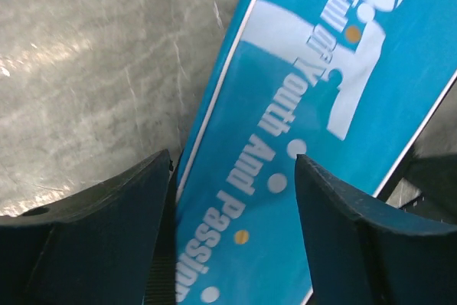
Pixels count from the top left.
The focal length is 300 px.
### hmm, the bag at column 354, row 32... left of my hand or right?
right

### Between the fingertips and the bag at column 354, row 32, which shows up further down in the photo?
the fingertips

